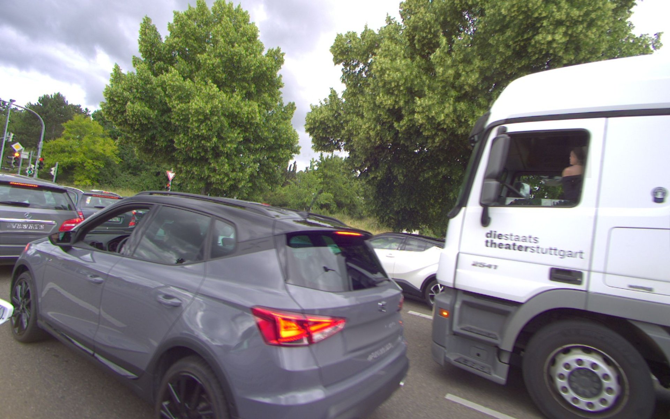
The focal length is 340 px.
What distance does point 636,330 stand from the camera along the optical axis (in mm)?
3289

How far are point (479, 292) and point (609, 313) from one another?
103 cm

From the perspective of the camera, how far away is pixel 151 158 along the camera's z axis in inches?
771

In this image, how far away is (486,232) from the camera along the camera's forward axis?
11.4 feet

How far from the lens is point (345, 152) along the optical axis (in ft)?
37.6

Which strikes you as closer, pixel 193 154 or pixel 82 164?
pixel 193 154

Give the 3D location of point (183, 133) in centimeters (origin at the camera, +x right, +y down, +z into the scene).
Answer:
(-724, -389, 1626)

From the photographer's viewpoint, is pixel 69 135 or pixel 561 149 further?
pixel 69 135

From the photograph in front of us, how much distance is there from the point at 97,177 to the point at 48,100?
15.0 m

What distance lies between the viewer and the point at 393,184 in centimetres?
1298

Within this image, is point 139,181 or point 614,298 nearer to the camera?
point 614,298

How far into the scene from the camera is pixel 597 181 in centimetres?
303

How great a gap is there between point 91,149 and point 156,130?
2040 inches

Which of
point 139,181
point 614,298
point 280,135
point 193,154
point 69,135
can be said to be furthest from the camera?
point 139,181

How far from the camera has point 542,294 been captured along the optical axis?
3144 mm

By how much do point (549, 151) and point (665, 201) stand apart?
8.26ft

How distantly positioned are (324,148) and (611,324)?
900 cm

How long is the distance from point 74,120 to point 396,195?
65651 millimetres

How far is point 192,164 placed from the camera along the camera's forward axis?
675 inches

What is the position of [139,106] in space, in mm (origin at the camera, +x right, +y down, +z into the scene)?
(-8597, -4708, 15017)

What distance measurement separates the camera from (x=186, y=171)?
17.3 m

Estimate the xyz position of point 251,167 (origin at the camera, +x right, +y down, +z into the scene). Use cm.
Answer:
(-450, -262, 1826)

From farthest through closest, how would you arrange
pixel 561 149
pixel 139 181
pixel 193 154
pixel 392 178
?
pixel 139 181, pixel 193 154, pixel 392 178, pixel 561 149
